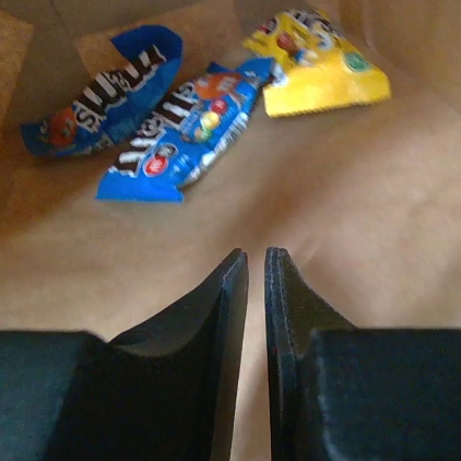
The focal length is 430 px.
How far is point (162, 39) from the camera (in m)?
0.26
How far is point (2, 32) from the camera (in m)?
0.24
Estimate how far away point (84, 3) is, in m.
0.24
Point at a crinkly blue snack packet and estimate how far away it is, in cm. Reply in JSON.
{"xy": [121, 97], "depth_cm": 25.2}
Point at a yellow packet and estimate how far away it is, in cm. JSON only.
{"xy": [322, 73], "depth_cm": 22.4}
